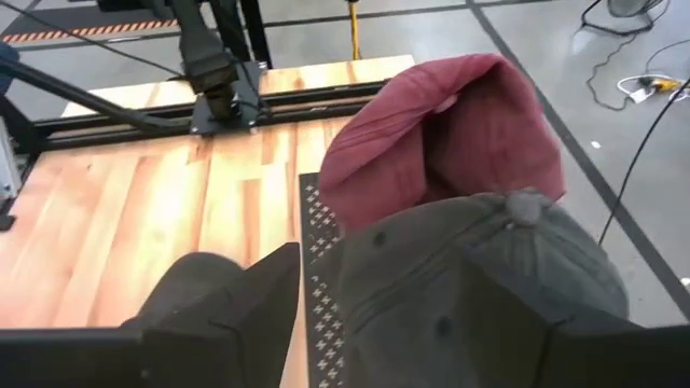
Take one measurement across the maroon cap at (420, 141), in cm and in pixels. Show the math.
Actual size ≈ 14.0 cm
Opposite edges: (326, 156), (546, 122)
Size in pixels = √((546 - 326)² + (156 - 122)²) = 223 px
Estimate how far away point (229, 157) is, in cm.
63.1
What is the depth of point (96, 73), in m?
2.29
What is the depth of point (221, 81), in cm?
59.4
